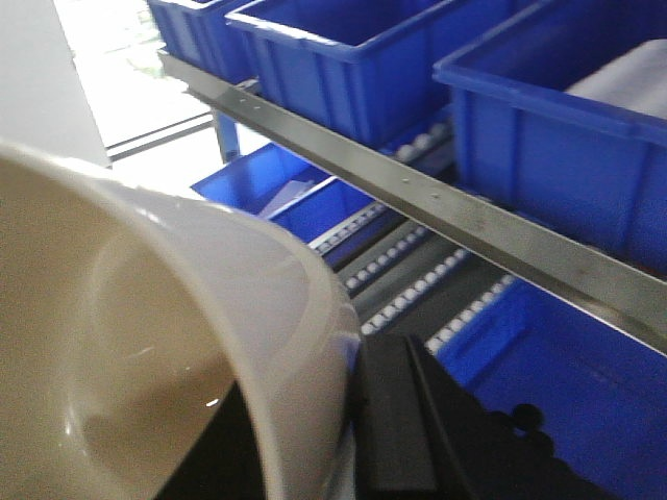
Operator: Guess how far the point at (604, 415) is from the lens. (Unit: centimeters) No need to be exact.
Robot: Close to 90 centimeters.
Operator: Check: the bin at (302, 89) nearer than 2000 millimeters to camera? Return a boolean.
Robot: True
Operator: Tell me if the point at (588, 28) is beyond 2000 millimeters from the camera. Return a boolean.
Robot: False
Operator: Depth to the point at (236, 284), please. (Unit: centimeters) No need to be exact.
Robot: Estimated at 9 centimeters.
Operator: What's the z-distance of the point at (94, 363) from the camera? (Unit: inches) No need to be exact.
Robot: About 7 inches.
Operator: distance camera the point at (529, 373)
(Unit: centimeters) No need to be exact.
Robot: Roughly 98 centimeters.
